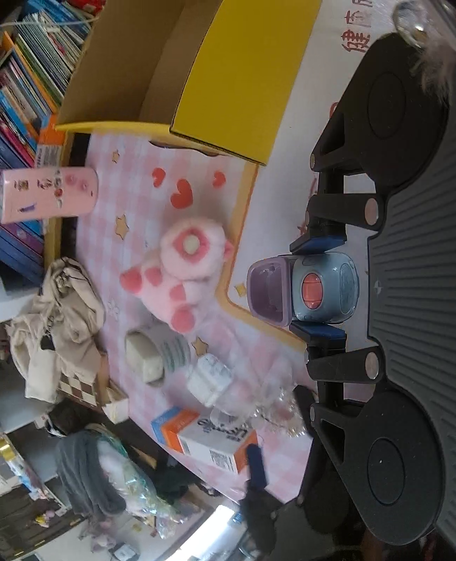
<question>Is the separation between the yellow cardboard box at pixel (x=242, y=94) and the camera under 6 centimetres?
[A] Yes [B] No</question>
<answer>B</answer>
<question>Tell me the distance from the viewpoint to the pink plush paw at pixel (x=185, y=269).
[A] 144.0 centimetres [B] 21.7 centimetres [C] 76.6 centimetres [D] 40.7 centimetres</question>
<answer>B</answer>
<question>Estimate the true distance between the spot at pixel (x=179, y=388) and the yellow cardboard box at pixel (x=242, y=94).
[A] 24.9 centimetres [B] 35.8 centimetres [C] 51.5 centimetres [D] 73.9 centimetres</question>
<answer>B</answer>
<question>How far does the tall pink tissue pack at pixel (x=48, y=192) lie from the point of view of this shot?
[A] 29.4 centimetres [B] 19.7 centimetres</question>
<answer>A</answer>
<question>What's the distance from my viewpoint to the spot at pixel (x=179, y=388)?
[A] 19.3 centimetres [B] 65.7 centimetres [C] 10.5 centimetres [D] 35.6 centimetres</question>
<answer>D</answer>
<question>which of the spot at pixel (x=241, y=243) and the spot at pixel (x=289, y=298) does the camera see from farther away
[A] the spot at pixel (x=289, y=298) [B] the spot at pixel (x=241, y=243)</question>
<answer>B</answer>
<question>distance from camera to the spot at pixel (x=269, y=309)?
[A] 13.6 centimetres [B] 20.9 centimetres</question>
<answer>A</answer>
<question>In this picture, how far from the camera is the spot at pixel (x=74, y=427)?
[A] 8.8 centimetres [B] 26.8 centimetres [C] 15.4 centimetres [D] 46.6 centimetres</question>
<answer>D</answer>
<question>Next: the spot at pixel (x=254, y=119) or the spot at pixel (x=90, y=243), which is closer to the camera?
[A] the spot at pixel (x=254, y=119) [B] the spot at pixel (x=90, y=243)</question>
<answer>A</answer>
